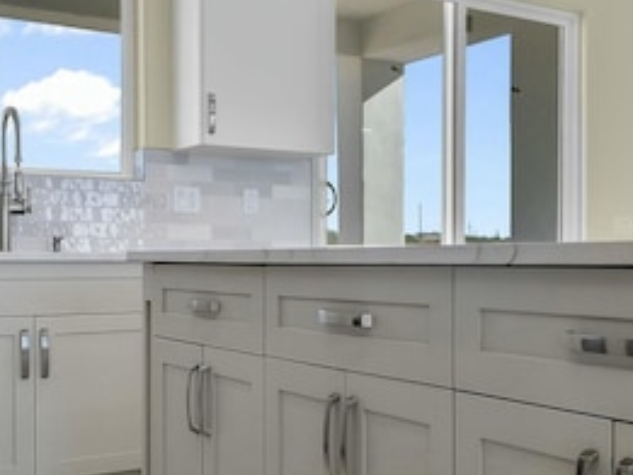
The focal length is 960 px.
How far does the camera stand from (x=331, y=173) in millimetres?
4731

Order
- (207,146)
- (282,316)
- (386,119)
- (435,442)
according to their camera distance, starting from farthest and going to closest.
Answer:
(386,119) > (207,146) > (282,316) > (435,442)

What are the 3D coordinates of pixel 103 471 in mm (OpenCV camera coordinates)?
(-743, 837, 3593)

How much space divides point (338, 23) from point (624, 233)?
7.02ft

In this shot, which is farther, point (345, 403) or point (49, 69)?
point (49, 69)

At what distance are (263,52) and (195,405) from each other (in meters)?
2.14

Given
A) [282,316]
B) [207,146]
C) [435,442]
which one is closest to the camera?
[435,442]

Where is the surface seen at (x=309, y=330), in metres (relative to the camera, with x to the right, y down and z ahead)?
(-0.01, 0.18, 1.87)

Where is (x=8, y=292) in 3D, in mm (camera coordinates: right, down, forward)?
(-1018, 189, 3488)

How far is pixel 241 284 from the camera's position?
7.02 feet

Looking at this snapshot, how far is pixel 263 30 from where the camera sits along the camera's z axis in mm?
4110

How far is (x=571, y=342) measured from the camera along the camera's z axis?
122 cm

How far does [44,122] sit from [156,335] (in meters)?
1.82

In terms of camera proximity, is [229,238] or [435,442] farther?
[229,238]

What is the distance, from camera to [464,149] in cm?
513

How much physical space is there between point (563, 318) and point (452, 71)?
398cm

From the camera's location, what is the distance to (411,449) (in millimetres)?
1538

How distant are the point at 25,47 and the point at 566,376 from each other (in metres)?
3.38

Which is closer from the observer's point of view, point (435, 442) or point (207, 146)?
point (435, 442)

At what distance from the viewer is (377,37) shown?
193 inches

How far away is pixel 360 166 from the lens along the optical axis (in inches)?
191

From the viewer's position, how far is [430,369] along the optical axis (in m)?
1.50

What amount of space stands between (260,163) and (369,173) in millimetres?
661
